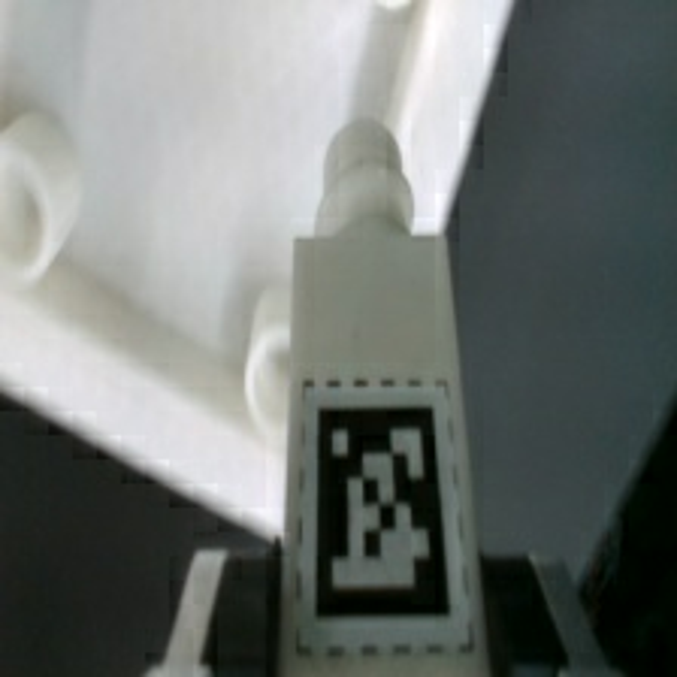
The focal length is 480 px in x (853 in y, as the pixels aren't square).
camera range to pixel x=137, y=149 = 21.6 cm.
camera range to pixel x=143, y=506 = 26.8 cm.
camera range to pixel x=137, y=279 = 23.1 cm.
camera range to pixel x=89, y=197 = 22.1 cm.
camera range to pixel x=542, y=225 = 23.1 cm.
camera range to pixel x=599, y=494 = 27.5 cm.
